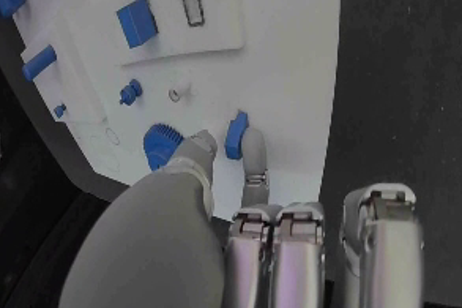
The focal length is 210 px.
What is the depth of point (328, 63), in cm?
9.6
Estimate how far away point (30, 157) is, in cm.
85.1
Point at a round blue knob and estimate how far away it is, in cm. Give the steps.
Location: (160, 142)
Edges: (148, 159), (171, 127)
Size in pixels = sqrt((171 - 148)^2 + (159 - 127)^2) = 39 px
Actual size ≈ 3.5 cm
Distance from the camera = focal length * actual size / size in pixels = 210 * 3.5 / 39 = 18.8 cm
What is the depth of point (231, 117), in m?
0.153
